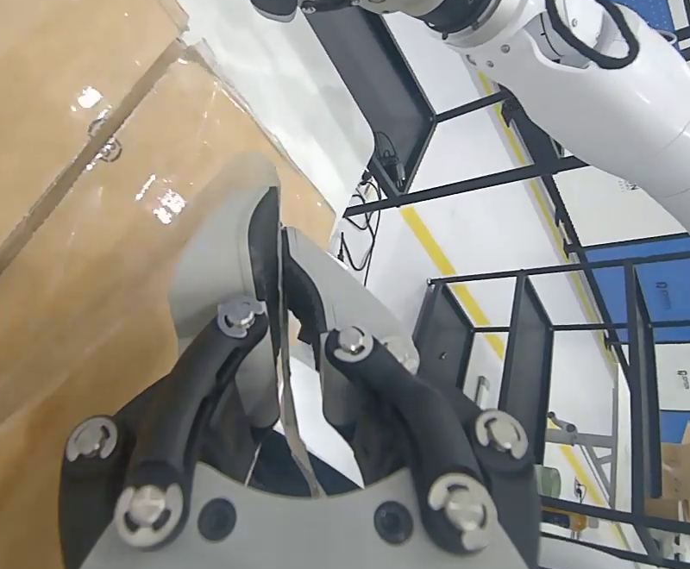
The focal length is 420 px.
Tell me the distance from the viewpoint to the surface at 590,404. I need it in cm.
351.8 centimetres.
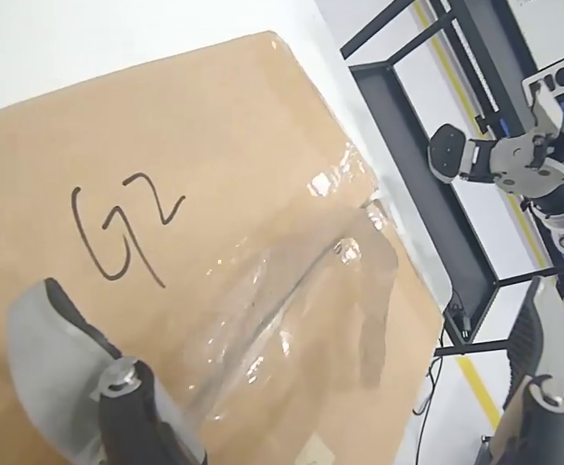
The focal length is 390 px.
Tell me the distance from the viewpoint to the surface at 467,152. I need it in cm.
38.8 centimetres.
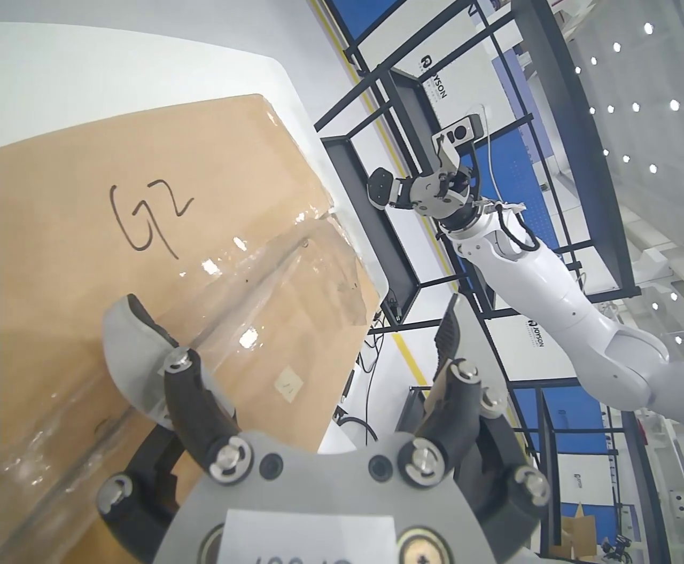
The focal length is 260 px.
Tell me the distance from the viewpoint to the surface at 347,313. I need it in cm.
23.7 centimetres.
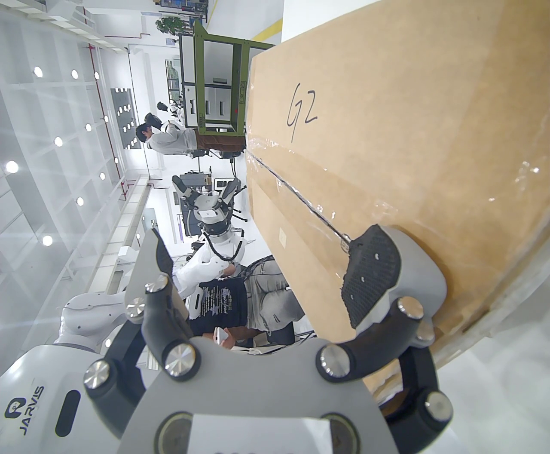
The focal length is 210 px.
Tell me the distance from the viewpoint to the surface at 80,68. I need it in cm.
453.8 centimetres.
